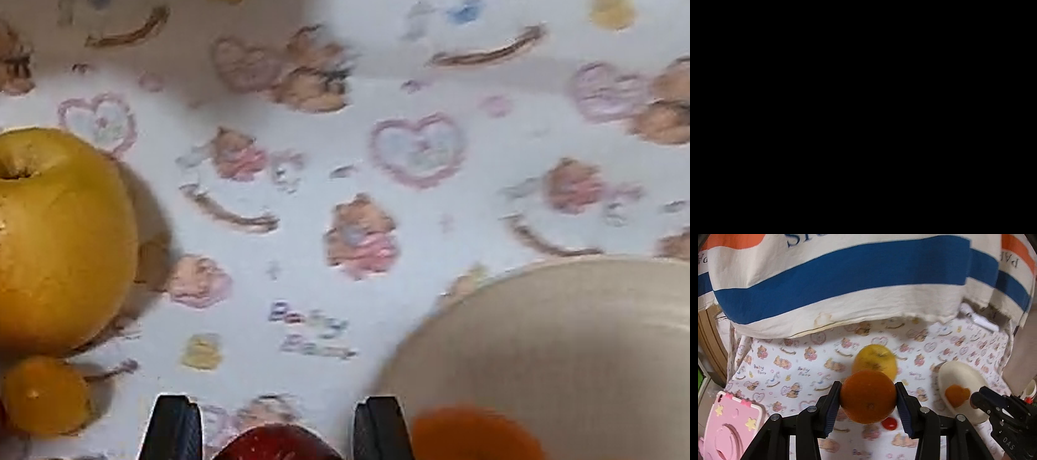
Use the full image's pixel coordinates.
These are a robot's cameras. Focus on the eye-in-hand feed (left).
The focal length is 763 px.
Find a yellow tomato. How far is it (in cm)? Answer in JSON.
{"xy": [44, 397], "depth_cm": 24.3}
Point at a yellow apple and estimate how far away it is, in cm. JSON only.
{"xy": [28, 241], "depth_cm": 24.7}
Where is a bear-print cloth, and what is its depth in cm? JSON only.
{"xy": [649, 155], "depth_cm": 25.7}
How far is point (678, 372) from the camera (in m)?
0.241
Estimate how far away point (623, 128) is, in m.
0.254
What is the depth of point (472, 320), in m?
0.253
